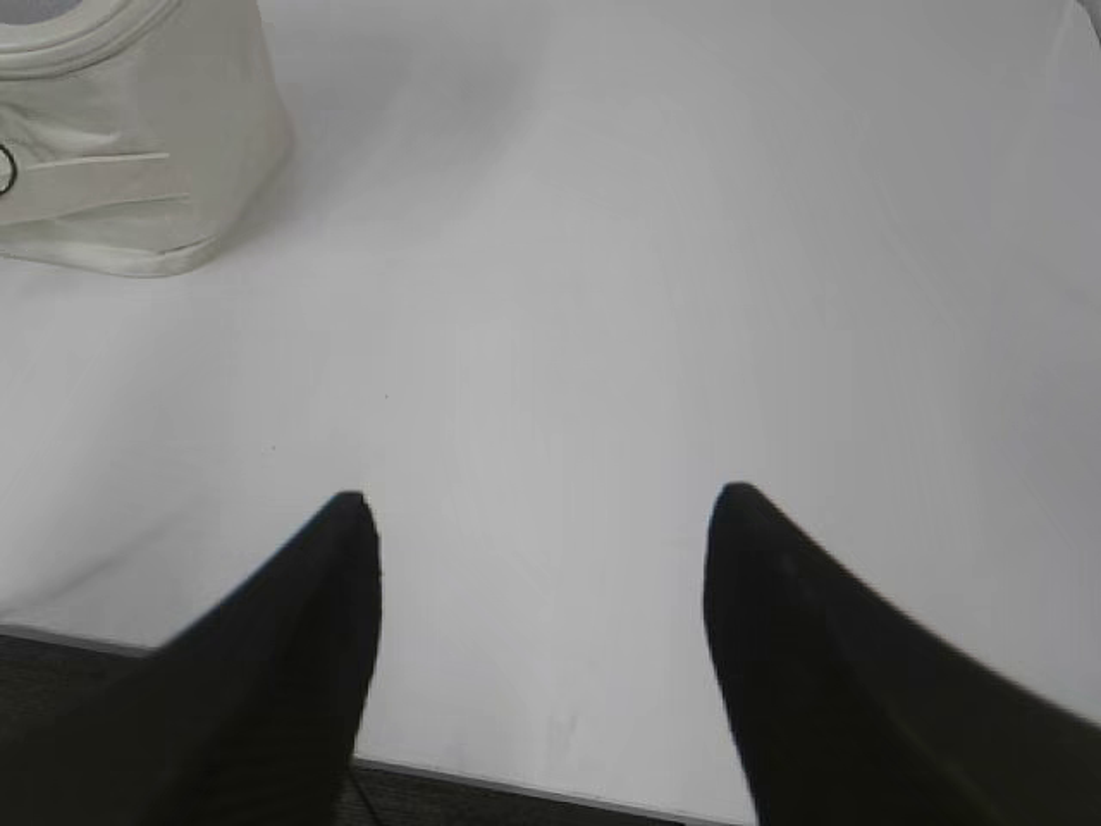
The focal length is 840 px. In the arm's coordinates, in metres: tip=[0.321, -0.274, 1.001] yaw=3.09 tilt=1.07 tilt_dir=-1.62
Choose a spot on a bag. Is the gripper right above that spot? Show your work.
Bag: at (147, 124)
Spot straight below the gripper: (540, 810)
Gap right in the picture: about -0.149 m
Gap up in the picture: about 0.227 m
Picture right, in the arm's axes = (cos(yaw), sin(yaw)) = (cos(3.09), sin(3.09)) = (-0.999, 0.052)
Picture up, in the arm's axes = (-sin(yaw), cos(yaw)) = (-0.052, -0.999)
Move = gap right * picture right + gap up * picture up = -0.149 * (-0.999, 0.052) + 0.227 * (-0.052, -0.999) = (0.137, -0.235) m
Target = tip + move = (0.321, -0.274) + (0.137, -0.235) = (0.458, -0.509) m
Length of the move = sqrt(0.137^2 + (-0.235)^2) = 0.272 m
Lined up (within 0.02 m)? 0.272 >= 0.02, so no
